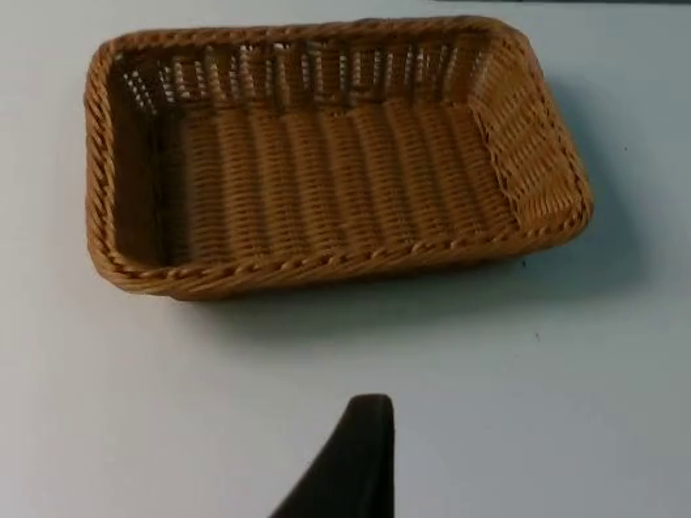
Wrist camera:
Q1. The basket — how long is it?
Options: 0.30m | 0.52m | 0.92m
A1. 0.30m

Q2. So how far away from us is the basket in this picture?
Options: 0.12m | 0.56m | 0.33m | 0.20m
A2. 0.56m

